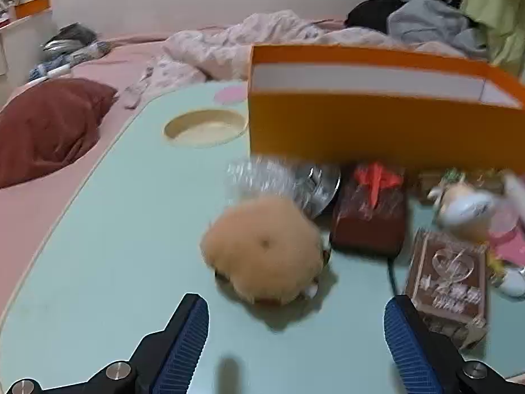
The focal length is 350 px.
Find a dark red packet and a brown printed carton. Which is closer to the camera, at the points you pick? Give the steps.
Dark red packet: at (370, 213), depth ≈ 16.9 cm
Brown printed carton: at (449, 281), depth ≈ 14.4 cm
Comparison: 14.4 < 16.9
Answer: brown printed carton
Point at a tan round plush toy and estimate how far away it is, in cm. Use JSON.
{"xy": [265, 250], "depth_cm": 14.4}
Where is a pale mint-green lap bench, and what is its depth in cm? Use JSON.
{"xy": [116, 252], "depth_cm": 18.0}
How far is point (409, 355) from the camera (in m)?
0.090
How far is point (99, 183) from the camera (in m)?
0.230
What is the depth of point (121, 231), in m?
0.194
